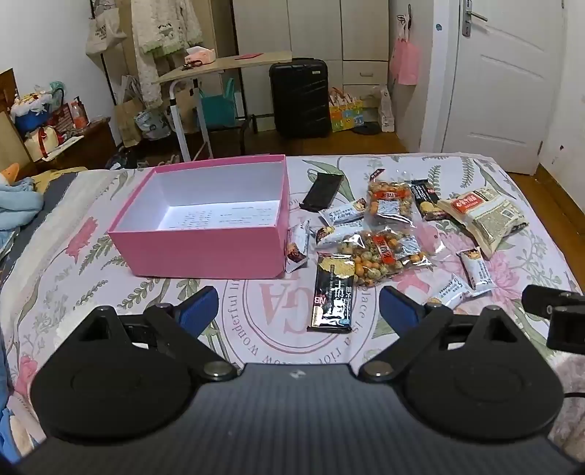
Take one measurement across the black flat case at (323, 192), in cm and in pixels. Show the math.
Actual size ≈ 5.8 cm
Endpoints: (311, 185), (334, 198)
Size in the image = √((334 - 311)² + (198 - 185)²) = 26 px
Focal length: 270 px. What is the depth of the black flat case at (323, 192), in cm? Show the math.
Depth = focal length × actual size / size in the image = 270 × 5.8 / 26 = 60.2 cm
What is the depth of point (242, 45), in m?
1.484
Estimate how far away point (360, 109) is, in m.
1.815
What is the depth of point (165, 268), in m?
0.423
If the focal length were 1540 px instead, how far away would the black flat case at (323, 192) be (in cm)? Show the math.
Depth = focal length × actual size / size in the image = 1540 × 5.8 / 26 = 343.5 cm
